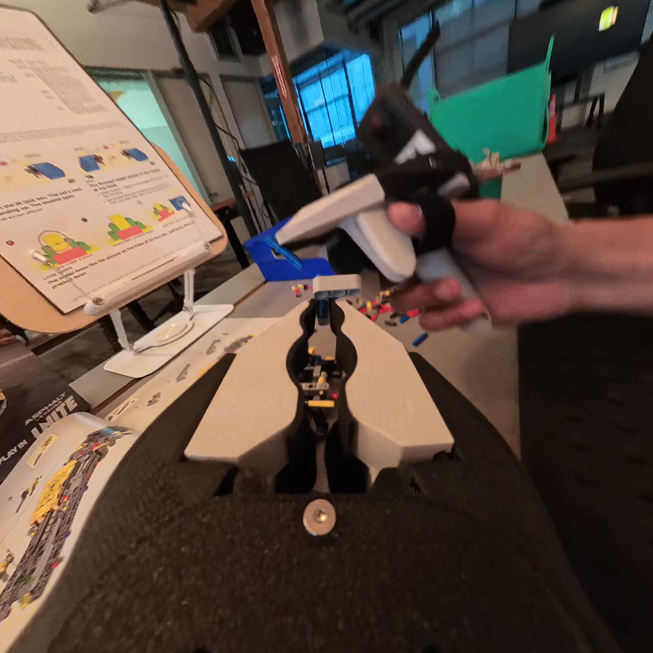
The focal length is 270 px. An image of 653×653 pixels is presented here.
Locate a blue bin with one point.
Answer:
(282, 263)

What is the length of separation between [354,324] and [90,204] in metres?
0.498

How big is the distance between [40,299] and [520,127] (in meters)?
1.456

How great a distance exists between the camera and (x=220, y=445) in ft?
0.215

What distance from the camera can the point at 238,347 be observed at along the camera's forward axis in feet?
1.425

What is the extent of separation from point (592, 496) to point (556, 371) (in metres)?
0.098

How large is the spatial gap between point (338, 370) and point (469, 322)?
147 millimetres

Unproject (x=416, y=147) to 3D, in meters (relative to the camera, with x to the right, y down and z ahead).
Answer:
(0.071, -0.142, 0.216)

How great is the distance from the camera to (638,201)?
0.697m

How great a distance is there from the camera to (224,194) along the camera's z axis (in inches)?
177.80

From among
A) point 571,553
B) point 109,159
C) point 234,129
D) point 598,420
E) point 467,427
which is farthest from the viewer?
point 234,129

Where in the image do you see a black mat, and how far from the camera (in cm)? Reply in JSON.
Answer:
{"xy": [583, 424], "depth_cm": 17.9}

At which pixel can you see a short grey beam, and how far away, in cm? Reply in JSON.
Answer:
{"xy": [337, 285], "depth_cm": 12.8}

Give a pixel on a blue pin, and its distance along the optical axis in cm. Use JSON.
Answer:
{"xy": [322, 313], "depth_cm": 13.5}

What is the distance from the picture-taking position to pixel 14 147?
1.200 ft

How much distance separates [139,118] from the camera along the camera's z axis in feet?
11.853

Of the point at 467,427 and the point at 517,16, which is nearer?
the point at 467,427

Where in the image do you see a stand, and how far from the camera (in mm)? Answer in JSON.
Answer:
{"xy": [153, 287], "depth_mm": 432}

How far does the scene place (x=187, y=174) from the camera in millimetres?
4073

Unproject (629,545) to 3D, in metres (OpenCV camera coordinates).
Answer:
(0.143, 0.103, 0.129)

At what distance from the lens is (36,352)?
9.118ft

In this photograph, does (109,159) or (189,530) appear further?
(109,159)
